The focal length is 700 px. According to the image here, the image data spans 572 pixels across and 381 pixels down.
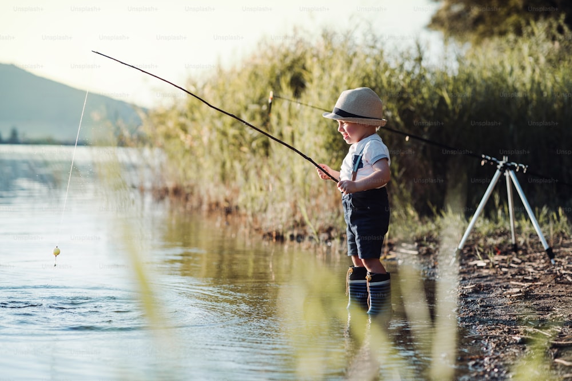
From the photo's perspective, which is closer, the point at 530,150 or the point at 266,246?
the point at 266,246

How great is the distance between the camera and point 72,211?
13.2m

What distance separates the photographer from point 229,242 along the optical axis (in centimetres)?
958

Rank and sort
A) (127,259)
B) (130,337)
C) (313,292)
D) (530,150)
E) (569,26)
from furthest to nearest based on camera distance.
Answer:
(569,26) → (530,150) → (127,259) → (313,292) → (130,337)

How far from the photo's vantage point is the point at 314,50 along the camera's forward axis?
12211 mm

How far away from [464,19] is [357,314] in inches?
1051

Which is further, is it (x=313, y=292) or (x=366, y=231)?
(x=313, y=292)

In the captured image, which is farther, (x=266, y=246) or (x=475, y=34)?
(x=475, y=34)

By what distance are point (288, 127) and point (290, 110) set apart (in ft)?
2.06

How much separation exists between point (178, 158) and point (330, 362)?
39.6 ft

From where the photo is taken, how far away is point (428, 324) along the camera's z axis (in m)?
5.15

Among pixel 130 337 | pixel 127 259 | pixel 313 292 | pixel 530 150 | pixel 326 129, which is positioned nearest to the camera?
pixel 130 337

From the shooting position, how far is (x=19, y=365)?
13.4ft

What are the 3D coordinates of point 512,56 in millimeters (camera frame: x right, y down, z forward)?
(4755, -2807, 14617)

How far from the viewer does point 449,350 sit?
441 centimetres

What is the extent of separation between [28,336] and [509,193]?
4.94m

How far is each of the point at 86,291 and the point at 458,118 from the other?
7.01 meters

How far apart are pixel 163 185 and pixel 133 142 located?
4.08 feet

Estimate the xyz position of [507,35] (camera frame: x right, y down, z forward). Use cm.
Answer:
(822, -576, 2588)

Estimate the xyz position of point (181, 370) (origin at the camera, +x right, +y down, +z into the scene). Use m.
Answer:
(-0.60, 1.04, 4.00)

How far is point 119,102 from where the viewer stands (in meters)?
15.8

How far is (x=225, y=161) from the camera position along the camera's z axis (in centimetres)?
1308

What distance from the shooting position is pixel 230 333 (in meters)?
4.82
